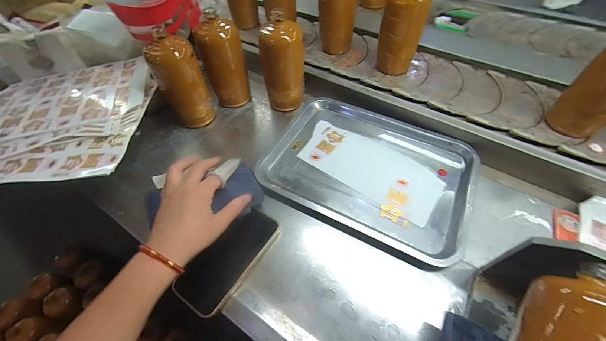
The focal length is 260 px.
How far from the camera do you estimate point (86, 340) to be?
0.251 metres

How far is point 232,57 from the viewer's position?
0.524 m

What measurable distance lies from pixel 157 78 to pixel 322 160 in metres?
0.337

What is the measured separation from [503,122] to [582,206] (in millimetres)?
183

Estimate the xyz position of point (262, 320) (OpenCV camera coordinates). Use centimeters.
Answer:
(-5.2, 19.2, 33.3)

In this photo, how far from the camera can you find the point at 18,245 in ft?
4.752

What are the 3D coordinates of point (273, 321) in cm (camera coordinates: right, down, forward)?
(-3.9, 19.4, 33.4)

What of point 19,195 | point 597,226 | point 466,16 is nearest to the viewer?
point 597,226

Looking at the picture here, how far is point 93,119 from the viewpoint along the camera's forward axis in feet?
1.528

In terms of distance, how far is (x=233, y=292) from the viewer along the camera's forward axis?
354mm

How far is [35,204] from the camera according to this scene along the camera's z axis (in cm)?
146.5

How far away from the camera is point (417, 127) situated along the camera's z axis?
0.527 m

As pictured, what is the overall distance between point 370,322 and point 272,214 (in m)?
0.204

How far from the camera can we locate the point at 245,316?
0.337 meters

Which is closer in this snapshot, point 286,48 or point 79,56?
point 286,48

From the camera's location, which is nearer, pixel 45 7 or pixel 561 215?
pixel 561 215

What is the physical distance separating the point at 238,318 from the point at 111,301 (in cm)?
14.4

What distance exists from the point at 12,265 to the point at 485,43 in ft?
7.784

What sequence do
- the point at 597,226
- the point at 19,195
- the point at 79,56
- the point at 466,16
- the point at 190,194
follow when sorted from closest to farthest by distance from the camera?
the point at 190,194
the point at 597,226
the point at 79,56
the point at 466,16
the point at 19,195

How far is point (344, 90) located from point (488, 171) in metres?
0.350

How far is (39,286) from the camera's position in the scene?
0.799 m

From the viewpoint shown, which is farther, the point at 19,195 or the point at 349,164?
the point at 19,195

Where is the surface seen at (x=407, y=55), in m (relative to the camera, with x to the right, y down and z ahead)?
(0.229, -0.253, 0.568)
